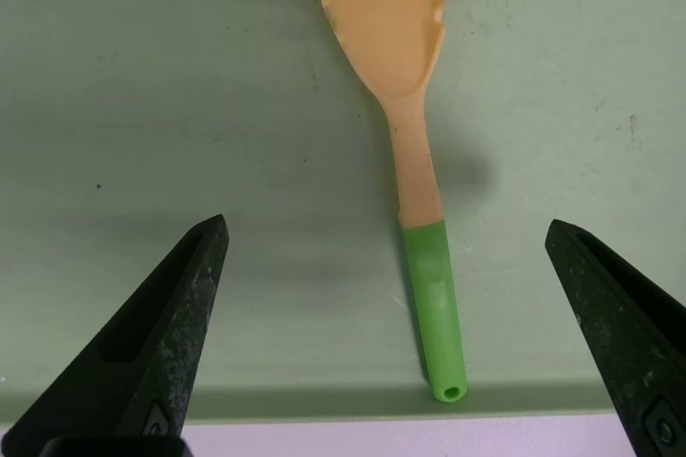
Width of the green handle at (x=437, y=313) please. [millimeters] approximately 14 mm
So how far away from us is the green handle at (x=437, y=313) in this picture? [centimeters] approximately 15.1 cm
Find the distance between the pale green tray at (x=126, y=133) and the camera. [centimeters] approximately 13.5 cm
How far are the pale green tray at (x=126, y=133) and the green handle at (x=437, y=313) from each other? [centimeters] approximately 11.8 cm
